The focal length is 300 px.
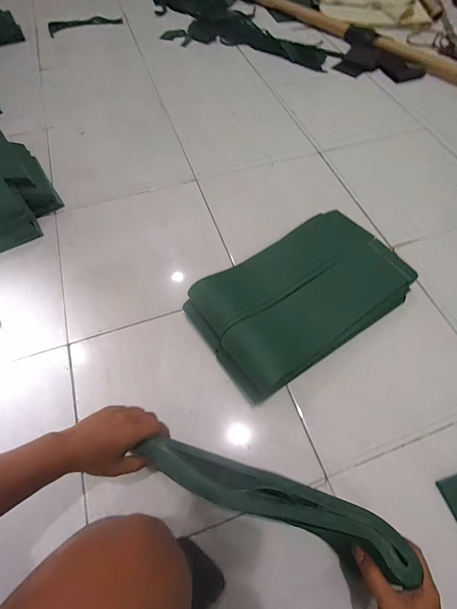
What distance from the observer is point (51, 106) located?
104.5cm

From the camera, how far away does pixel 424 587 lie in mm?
363

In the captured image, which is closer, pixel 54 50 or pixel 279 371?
pixel 279 371

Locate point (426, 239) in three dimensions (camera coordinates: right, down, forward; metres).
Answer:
(0.504, -0.166, 0.760)

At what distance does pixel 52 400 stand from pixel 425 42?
1823 mm

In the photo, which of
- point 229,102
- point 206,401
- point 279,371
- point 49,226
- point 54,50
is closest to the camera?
point 279,371

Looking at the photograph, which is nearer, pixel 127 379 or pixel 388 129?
pixel 127 379

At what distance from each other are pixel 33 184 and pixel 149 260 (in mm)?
358

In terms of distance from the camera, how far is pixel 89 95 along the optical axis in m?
1.067

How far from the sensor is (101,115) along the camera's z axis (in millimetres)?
1010

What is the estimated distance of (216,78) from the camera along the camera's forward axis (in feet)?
3.704

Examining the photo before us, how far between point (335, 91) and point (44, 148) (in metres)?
0.996

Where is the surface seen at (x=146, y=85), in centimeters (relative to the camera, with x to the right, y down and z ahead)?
(-29.6, -79.4, 108.4)

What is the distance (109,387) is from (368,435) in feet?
1.657

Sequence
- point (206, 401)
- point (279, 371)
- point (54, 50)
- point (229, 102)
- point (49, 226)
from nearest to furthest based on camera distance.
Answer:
point (279, 371)
point (206, 401)
point (49, 226)
point (229, 102)
point (54, 50)

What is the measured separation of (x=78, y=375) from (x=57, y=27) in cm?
156.9

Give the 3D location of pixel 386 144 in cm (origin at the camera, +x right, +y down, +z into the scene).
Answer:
(47.9, -48.3, 90.5)

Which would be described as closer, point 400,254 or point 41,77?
point 400,254

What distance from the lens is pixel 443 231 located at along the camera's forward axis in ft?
2.518

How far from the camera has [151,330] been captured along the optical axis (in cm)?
64.7

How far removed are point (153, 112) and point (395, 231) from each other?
85.4 centimetres

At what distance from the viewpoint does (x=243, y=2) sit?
137.5 cm

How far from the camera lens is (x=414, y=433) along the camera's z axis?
0.551m
